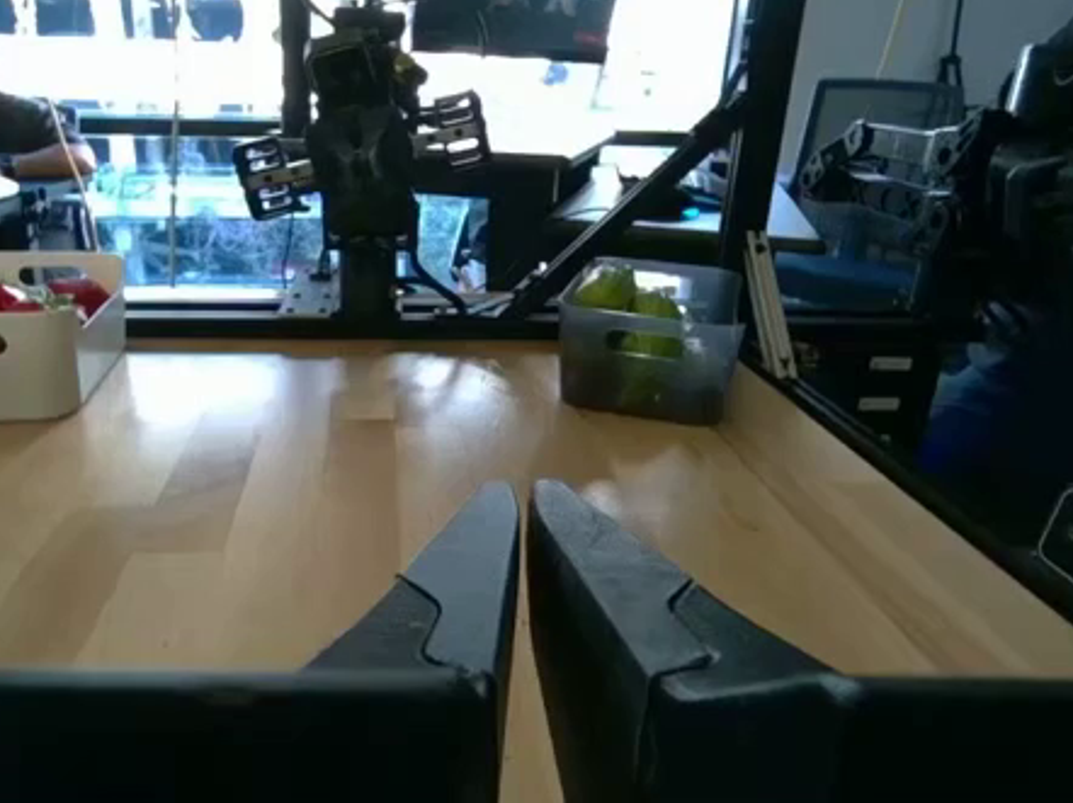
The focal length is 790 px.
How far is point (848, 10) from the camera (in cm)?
324.4
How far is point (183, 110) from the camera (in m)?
3.362
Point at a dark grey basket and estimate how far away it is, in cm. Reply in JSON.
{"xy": [671, 389], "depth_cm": 59.7}
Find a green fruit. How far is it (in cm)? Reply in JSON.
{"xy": [605, 292], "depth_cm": 65.8}
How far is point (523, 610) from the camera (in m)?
0.331
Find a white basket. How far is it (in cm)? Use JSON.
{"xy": [27, 382], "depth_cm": 55.6}
